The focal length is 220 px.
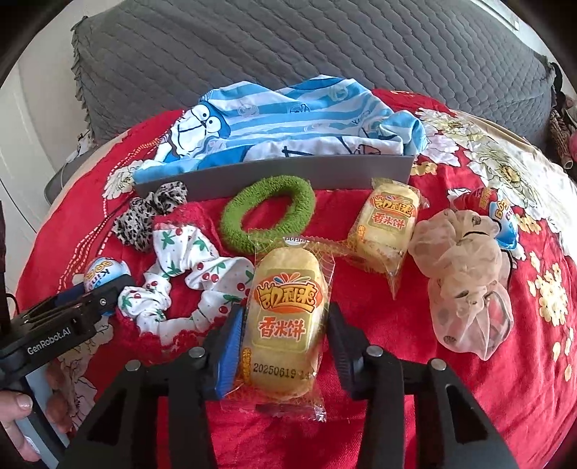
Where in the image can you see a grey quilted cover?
[325,43]

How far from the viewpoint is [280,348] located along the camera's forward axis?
0.095 metres

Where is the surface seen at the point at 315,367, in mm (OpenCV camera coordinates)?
(13, 54, 94)

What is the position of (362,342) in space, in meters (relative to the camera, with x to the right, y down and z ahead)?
(0.031, 0.037, 0.081)

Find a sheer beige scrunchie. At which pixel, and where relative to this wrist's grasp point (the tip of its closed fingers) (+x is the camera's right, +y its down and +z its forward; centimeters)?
(465, 274), offset (8.9, -2.5, -4.5)

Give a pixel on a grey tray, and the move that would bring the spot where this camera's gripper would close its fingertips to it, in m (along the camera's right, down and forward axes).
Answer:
[337, 173], offset (0.043, -0.106, 0.055)

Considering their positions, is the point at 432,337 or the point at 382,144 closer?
the point at 432,337

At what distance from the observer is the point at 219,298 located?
12.8 cm

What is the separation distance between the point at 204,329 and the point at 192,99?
645 millimetres

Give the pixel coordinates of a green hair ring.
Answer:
[267,213]

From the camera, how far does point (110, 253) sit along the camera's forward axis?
0.193m

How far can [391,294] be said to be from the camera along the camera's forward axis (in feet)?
0.391

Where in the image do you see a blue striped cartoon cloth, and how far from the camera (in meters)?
(289, 123), 0.295 meters

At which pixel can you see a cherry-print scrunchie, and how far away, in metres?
(195, 285), 0.136 metres

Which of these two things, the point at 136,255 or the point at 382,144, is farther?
the point at 136,255

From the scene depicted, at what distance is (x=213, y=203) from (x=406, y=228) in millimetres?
177

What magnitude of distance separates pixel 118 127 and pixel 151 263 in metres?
0.692

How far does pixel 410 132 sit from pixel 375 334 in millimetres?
163

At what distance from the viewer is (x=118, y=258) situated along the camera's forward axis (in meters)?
0.188

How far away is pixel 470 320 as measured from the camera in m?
0.080

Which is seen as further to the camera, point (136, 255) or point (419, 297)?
point (136, 255)

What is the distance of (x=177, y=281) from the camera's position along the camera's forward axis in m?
0.149

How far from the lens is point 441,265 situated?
94 millimetres
